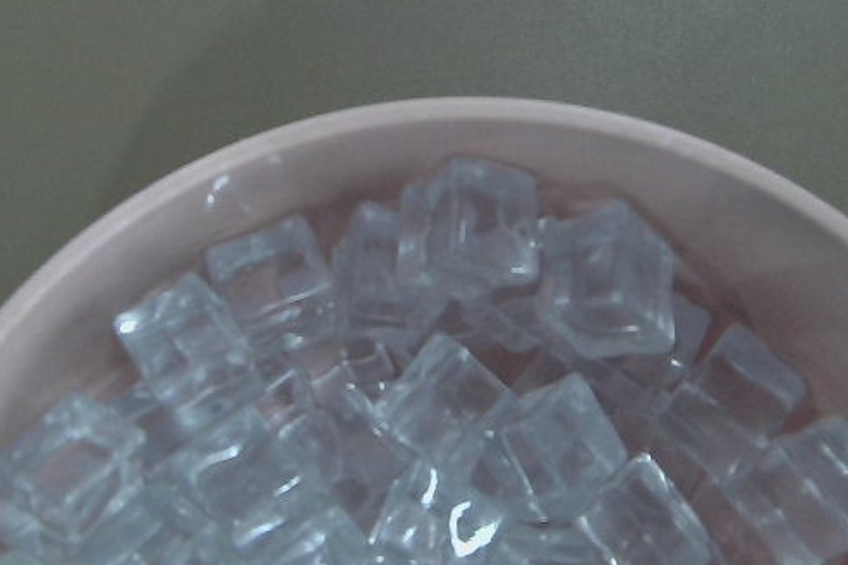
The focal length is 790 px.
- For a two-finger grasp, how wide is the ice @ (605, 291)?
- 2.6 centimeters.
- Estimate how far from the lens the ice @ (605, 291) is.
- 16.2 centimeters.
